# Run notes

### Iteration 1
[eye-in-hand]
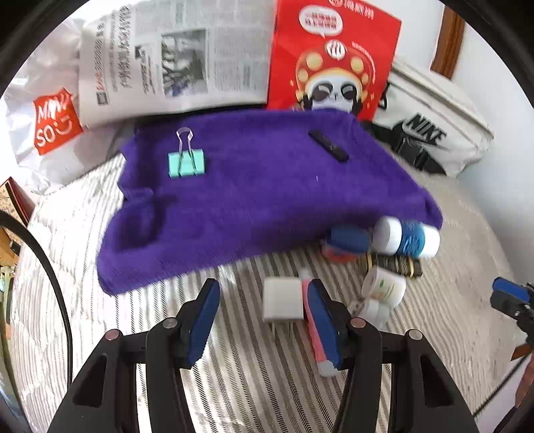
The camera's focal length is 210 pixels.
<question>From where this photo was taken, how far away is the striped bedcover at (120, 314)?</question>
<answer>131 mm</answer>
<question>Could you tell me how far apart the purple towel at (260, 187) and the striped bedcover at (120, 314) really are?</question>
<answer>185 mm</answer>
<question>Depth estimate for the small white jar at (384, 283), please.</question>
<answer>139 mm</answer>
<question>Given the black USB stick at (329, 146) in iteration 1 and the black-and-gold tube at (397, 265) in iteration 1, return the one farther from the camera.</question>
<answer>the black USB stick</answer>

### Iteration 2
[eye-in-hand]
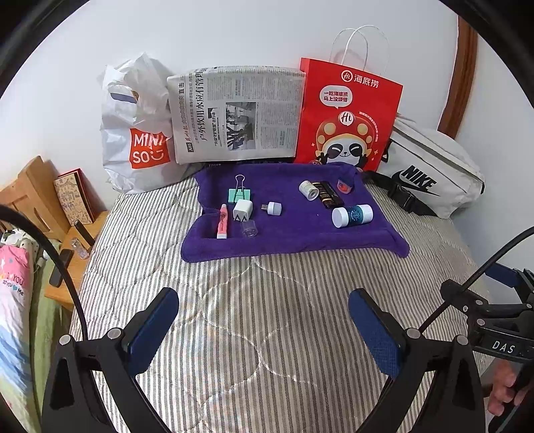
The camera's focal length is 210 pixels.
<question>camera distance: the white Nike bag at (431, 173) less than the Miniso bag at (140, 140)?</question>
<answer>nope</answer>
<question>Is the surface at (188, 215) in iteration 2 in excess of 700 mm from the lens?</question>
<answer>nope</answer>
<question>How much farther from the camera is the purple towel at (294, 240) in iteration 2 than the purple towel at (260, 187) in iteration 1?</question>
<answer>83 mm</answer>
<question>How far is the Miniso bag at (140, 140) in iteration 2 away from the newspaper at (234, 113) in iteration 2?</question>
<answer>191 mm</answer>
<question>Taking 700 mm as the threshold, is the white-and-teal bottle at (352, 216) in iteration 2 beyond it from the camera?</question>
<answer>nope</answer>
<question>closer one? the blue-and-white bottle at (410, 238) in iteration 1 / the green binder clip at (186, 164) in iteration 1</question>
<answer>the blue-and-white bottle</answer>
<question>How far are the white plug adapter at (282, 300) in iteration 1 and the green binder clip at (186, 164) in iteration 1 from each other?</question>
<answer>177 mm</answer>
